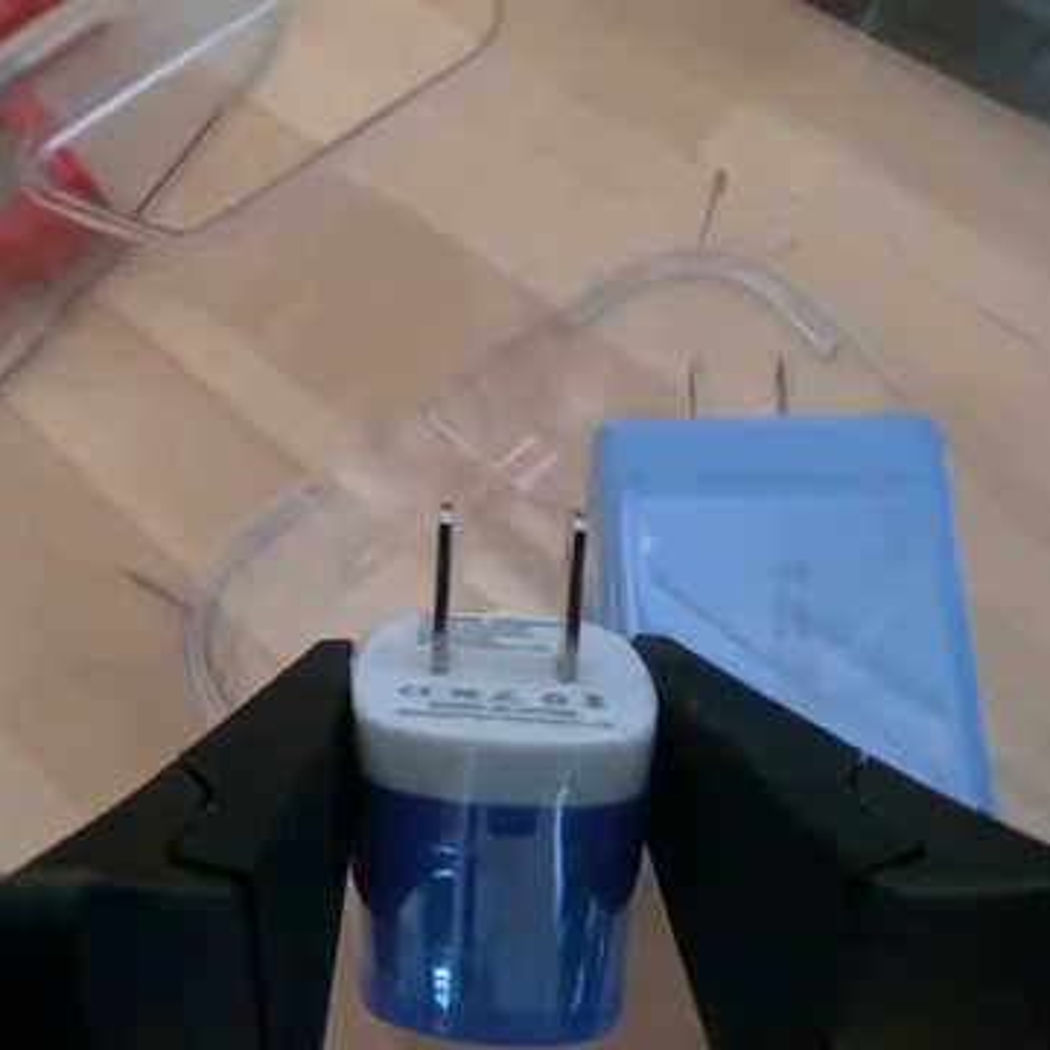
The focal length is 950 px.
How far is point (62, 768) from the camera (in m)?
0.19
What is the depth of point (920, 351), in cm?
19.2
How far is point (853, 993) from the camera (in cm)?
6.0
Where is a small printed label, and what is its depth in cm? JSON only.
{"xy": [494, 631], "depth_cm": 10.6}
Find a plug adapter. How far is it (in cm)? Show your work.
Location: (500, 788)
Endpoints: (363, 775), (648, 775)
Apparent size = 648 - 363 = 285 px
True size ≈ 2.7 cm
Depth = focal length · true size / apparent size = 950 · 2.7 / 285 = 9.0 cm
